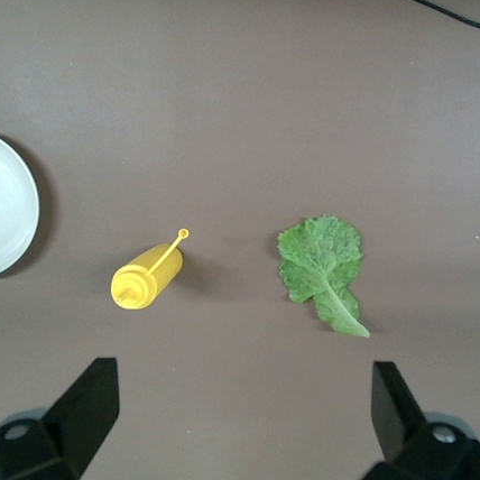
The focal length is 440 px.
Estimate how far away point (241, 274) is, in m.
0.592
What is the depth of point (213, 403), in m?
0.613
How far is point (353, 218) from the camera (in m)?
0.586
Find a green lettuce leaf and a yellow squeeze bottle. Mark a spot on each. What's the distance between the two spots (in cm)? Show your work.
Green lettuce leaf: at (321, 255), depth ≈ 57.0 cm
Yellow squeeze bottle: at (136, 284), depth ≈ 43.6 cm
Difference in the image plane ≈ 20.0 cm
Depth difference = 57.0 − 43.6 = 13.4 cm
Distance = √(difference in the image plane² + depth difference²) = √(20.0² + 13.4²) = 24.1 cm
